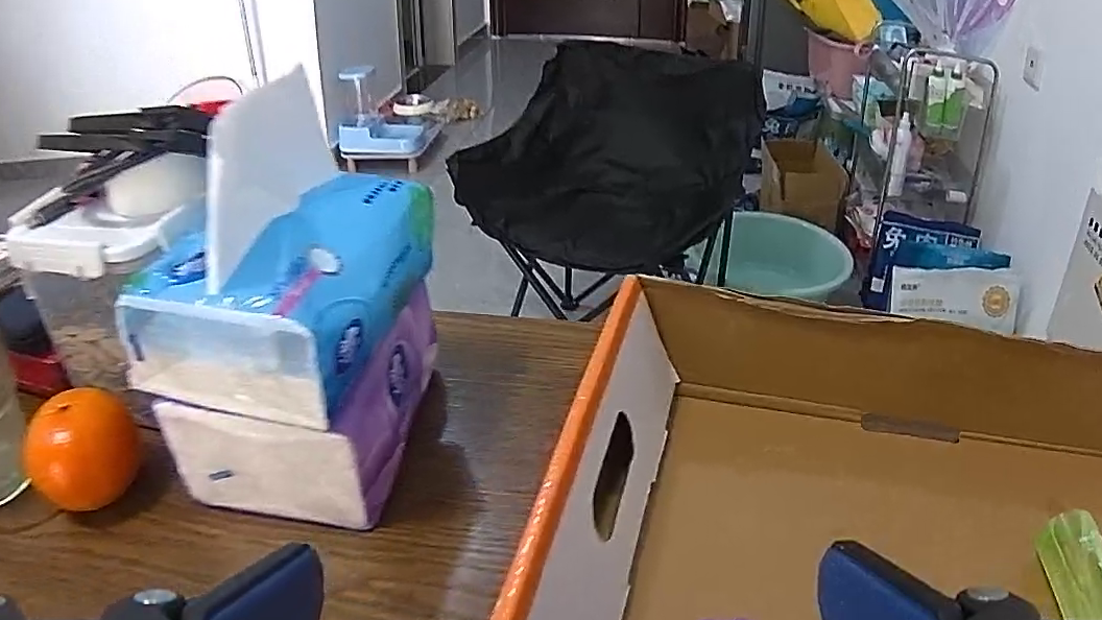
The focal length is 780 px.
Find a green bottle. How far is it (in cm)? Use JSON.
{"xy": [1082, 565], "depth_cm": 28.2}
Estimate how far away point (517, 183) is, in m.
1.472
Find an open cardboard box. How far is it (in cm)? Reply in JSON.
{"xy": [651, 382], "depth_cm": 38.1}
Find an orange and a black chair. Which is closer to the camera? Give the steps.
Orange: pixel (82, 447), depth ≈ 31.9 cm
Black chair: pixel (620, 163), depth ≈ 155.9 cm
Compare the depths: 31.9 < 155.9
Closer to the camera: orange
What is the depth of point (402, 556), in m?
0.330
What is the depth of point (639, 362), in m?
0.367
